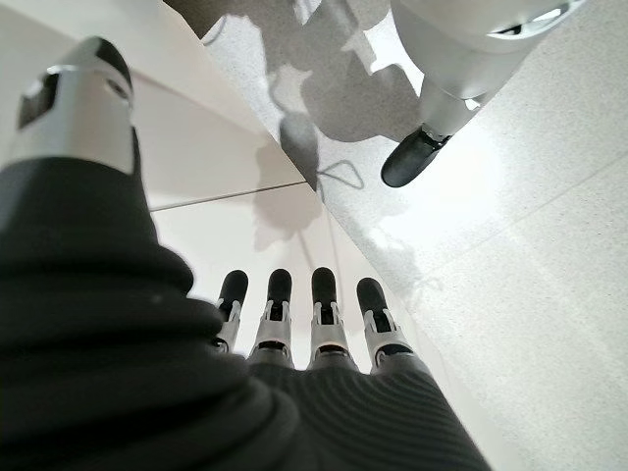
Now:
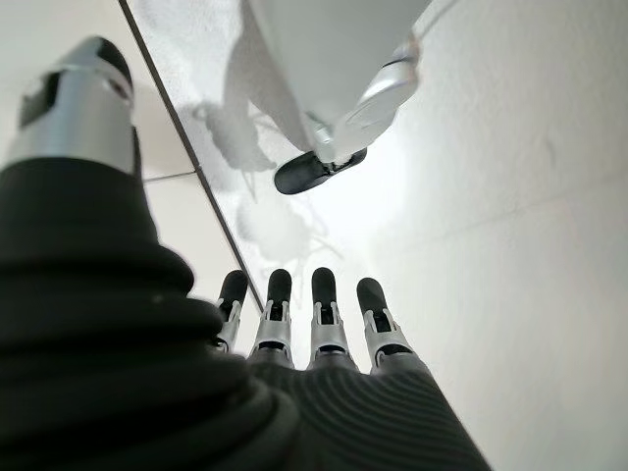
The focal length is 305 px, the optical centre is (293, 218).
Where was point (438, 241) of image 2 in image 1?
[588, 183]
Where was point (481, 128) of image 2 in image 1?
[595, 45]
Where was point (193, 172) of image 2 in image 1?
[300, 182]
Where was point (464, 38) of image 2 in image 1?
out of view
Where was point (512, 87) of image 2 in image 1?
out of view
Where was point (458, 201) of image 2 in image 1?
[598, 131]
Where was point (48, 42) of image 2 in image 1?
[197, 97]
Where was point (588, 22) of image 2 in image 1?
out of view
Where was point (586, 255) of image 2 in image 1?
out of view
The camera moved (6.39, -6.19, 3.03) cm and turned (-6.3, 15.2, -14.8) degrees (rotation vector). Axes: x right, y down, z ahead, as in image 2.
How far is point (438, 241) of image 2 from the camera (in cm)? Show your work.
In image 1: (588, 183)
Lens distortion: too large to triangulate
Depth ≈ 62.6 cm
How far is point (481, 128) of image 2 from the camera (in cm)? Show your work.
In image 1: (595, 45)
Lens distortion: too large to triangulate
Depth ≈ 57.7 cm
